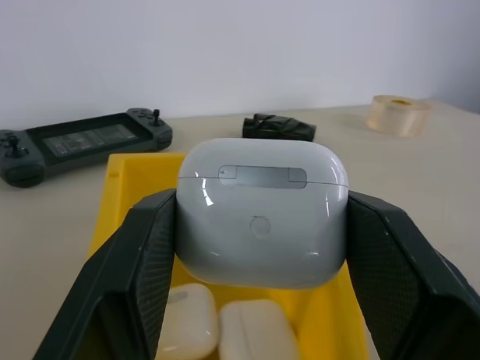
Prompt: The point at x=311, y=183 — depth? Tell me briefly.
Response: About 89 millimeters from the camera.

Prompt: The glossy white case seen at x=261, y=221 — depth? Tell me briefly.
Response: About 86 millimeters from the camera.

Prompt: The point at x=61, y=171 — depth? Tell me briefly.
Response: About 361 millimeters from the camera.

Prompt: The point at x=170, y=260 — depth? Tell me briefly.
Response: About 88 millimeters from the camera.

